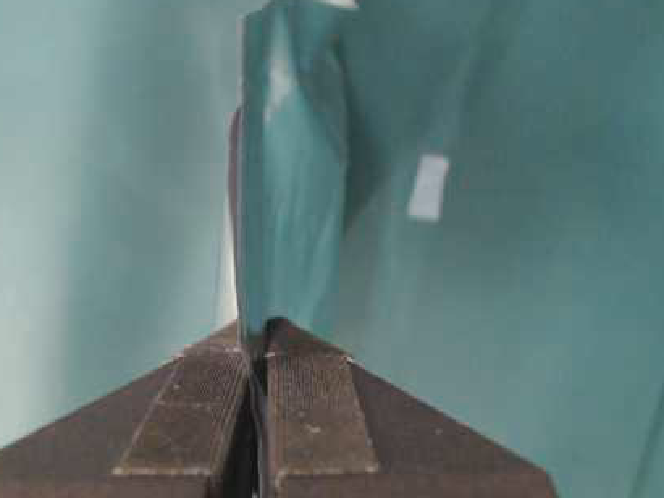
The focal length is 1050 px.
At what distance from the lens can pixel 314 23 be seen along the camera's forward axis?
0.286 meters

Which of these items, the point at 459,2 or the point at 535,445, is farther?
the point at 535,445

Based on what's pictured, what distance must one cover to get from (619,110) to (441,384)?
3.77 inches

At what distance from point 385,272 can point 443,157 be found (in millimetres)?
38

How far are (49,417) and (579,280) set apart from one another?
0.167 meters

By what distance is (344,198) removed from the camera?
305 mm

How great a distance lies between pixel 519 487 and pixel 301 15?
0.710 ft

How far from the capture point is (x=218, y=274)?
1.014 feet

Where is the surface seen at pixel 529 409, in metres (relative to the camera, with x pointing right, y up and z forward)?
(0.062, -0.050, 0.330)

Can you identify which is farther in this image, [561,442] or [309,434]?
[561,442]

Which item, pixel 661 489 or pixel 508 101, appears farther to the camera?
pixel 661 489

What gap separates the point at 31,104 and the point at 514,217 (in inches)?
5.57

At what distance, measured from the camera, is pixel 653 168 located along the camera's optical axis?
309 millimetres

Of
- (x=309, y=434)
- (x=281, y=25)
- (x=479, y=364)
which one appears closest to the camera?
(x=309, y=434)

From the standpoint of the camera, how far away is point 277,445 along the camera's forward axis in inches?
3.98

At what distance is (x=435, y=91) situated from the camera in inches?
11.71

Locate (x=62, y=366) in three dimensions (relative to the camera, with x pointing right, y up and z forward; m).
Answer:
(-0.082, -0.036, 0.315)

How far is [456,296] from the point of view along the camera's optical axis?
0.317m

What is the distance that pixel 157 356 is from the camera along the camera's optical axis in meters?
0.316

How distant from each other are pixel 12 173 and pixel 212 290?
6.6cm

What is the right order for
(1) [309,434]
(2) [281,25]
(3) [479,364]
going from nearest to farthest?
(1) [309,434]
(2) [281,25]
(3) [479,364]

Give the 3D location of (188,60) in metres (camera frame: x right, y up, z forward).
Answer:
(-0.039, 0.052, 0.290)

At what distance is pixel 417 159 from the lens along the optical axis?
30.3 centimetres
